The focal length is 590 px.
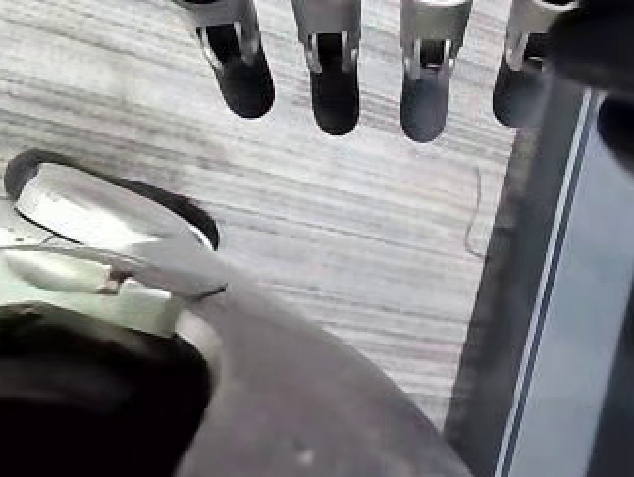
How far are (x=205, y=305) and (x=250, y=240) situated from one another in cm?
45.5

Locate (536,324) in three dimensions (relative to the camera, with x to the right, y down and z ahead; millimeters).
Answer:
(215, 85, 559)

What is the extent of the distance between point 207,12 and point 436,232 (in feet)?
1.881

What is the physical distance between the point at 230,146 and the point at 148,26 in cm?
12.6

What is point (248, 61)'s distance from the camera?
0.151 meters

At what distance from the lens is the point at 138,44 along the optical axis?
58.6 cm

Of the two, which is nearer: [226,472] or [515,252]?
[226,472]

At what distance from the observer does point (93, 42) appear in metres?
0.578

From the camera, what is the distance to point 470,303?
0.694 m

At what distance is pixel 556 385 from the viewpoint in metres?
0.565

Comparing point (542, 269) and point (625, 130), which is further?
point (542, 269)

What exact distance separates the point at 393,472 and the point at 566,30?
85mm

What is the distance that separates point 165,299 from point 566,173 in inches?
19.05

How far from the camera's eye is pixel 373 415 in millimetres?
132

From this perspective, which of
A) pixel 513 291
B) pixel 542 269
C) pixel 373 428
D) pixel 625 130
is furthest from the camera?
pixel 513 291

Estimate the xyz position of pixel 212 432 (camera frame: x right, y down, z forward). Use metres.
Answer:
(-0.020, 0.038, 0.118)

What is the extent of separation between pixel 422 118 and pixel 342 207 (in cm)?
47.9

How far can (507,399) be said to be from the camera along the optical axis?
57.8 centimetres

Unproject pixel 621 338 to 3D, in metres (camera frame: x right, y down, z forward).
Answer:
(0.317, 0.104, 0.583)

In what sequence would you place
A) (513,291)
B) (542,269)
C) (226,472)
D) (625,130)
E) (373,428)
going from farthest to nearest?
(513,291) > (542,269) > (373,428) > (226,472) > (625,130)

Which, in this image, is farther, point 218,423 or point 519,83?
point 519,83

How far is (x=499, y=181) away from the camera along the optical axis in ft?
2.271

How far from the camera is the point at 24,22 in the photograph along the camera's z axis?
564 millimetres
